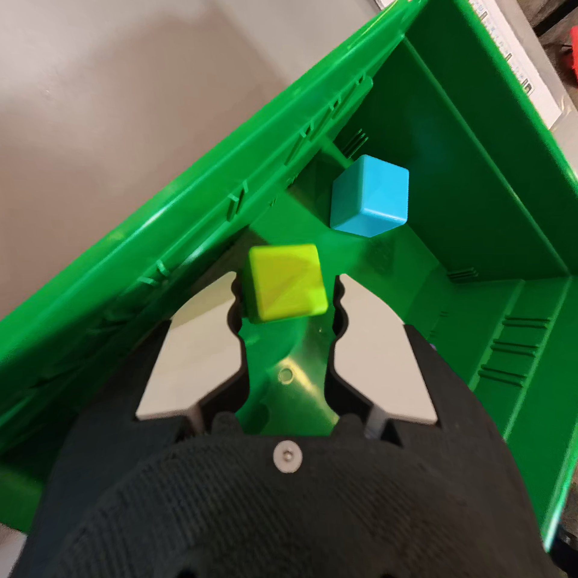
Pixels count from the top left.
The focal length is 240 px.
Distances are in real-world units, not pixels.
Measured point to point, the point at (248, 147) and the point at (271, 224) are 10.2 centimeters apart.
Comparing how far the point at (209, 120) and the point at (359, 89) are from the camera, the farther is the point at (209, 120).
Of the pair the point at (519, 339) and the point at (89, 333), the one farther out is the point at (519, 339).
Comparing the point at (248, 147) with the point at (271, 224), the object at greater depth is the point at (271, 224).
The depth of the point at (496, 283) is 21.2 centimeters.
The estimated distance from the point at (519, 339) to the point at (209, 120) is 26.9 centimeters.
